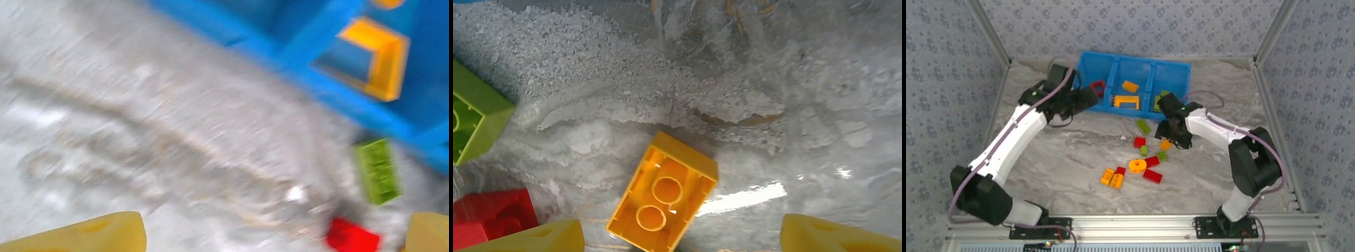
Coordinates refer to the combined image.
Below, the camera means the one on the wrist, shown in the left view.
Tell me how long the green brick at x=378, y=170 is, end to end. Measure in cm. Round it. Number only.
7
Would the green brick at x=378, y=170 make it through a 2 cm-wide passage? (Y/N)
N
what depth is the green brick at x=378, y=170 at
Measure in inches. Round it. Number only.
14
